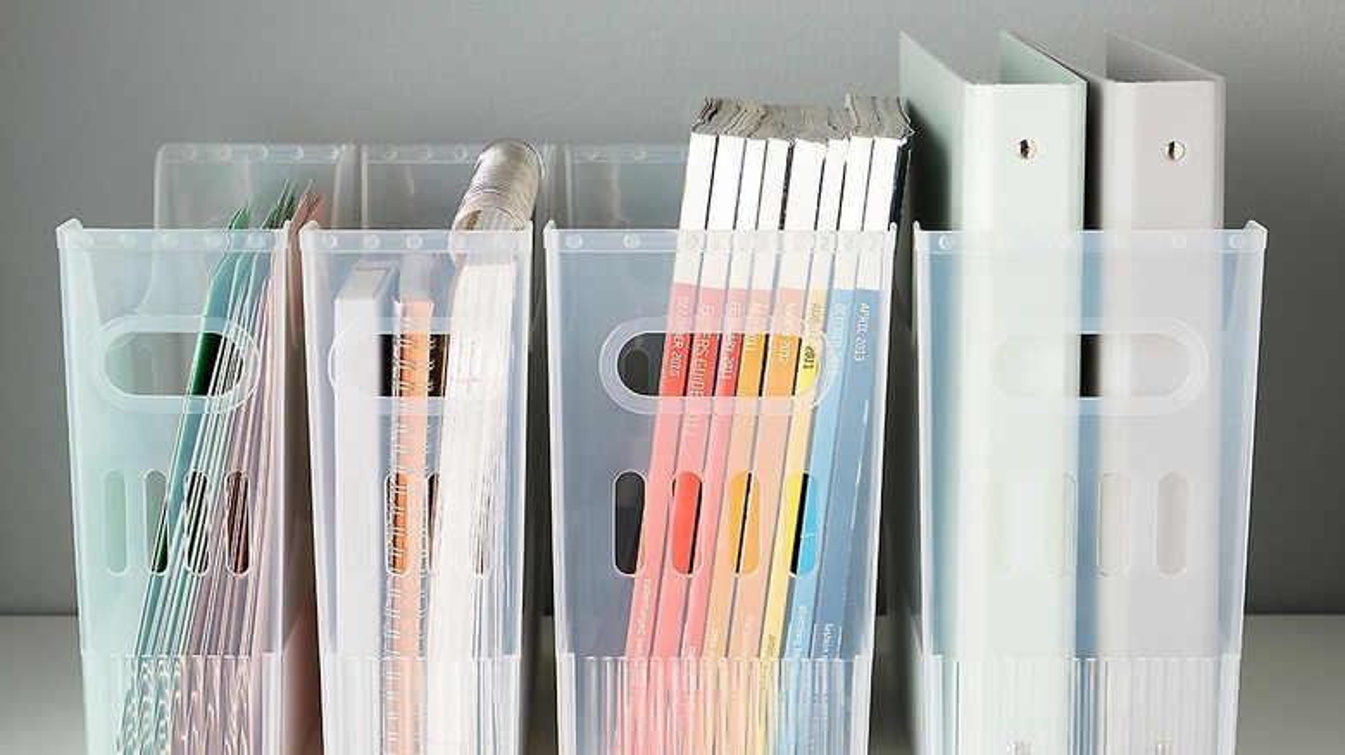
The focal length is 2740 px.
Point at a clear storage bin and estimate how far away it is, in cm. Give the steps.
Location: (250, 181)
Edges: (154, 185), (357, 176)
Size in the image = √((357 - 154)² + (185 - 176)²) = 203 px
Actual size ≈ 10.1 cm
Distance = focal length · actual size / size in the image = 2740 · 10.1 / 203 = 136.3 cm
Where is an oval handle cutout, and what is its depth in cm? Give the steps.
Location: (175, 364)
Edges: (104, 364), (245, 364)
Size in the image = 245 - 104 = 141 px
Actual size ≈ 6.0 cm
Distance = focal length · actual size / size in the image = 2740 · 6.0 / 141 = 116.6 cm
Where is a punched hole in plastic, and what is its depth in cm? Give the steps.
Location: (628, 521)
Edges: (625, 573), (630, 473)
Size in the image = √((630 - 625)² + (573 - 473)²) = 100 px
Actual size ≈ 4.3 cm
Distance = focal length · actual size / size in the image = 2740 · 4.3 / 100 = 117.8 cm
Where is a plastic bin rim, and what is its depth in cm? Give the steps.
Location: (1092, 242)
Edges: (916, 242), (1264, 238)
Size in the image = √((1264 - 916)² + (242 - 238)²) = 348 px
Actual size ≈ 14.4 cm
Distance = focal length · actual size / size in the image = 2740 · 14.4 / 348 = 113.4 cm
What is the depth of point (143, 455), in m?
1.162
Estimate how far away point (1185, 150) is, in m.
1.133
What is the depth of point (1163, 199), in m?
1.138
